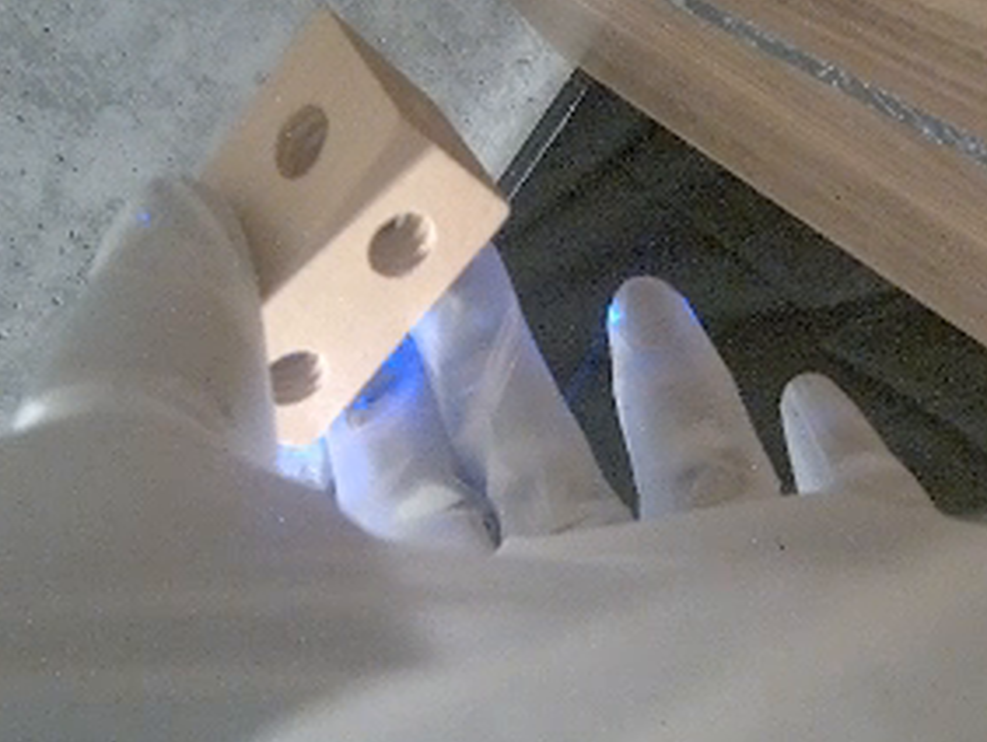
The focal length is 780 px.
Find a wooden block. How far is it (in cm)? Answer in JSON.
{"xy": [355, 187], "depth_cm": 10.8}
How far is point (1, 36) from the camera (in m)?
0.563
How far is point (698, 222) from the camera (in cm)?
67.5
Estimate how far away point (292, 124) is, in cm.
11.7
